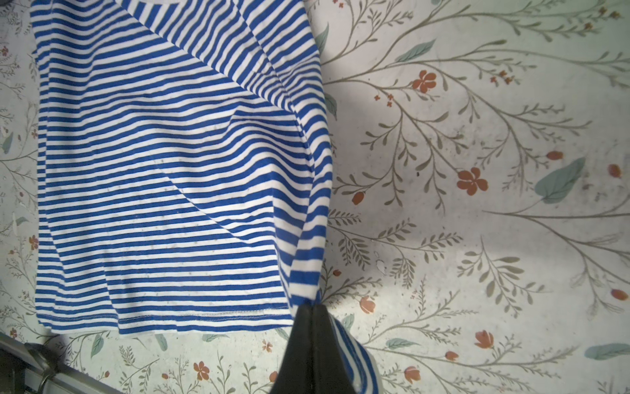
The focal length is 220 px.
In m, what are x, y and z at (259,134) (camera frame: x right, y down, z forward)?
(-0.043, -0.045, 0.179)

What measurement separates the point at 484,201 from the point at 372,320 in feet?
0.388

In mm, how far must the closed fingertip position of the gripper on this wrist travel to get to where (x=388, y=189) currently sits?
111

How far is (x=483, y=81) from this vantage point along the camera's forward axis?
0.155 meters

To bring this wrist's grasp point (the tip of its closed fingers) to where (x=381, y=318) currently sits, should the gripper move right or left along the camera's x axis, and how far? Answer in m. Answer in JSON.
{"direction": "right", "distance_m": 0.055}

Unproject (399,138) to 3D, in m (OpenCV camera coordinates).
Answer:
(0.068, -0.040, 0.170)

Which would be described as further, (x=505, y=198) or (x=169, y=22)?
(x=169, y=22)

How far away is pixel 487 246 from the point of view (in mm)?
156

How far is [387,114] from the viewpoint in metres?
0.172

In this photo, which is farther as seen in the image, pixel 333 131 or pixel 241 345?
pixel 241 345

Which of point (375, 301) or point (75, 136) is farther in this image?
point (75, 136)

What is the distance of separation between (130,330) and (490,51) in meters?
0.393

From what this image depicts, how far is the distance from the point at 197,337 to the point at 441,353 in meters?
0.221

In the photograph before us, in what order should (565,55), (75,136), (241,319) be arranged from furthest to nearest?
(75,136), (241,319), (565,55)

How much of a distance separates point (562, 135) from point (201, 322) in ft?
1.038

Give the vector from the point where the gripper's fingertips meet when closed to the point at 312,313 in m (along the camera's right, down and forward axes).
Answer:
(0.000, -0.006, -0.008)

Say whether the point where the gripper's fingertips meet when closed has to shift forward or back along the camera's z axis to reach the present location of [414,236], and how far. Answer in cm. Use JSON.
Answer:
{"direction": "forward", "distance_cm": 7.3}

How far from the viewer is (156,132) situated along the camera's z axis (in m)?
0.203

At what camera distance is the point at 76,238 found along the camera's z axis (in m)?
0.231

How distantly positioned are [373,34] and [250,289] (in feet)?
0.734

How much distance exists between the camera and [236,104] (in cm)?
18.9

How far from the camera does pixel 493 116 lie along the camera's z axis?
0.504ft

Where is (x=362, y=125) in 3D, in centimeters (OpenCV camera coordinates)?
(4.0, -5.1, 17.8)

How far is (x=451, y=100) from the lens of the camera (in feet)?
0.527

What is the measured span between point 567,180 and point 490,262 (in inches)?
2.70

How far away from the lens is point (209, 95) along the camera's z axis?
0.196 metres

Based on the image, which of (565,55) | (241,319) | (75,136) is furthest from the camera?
(75,136)
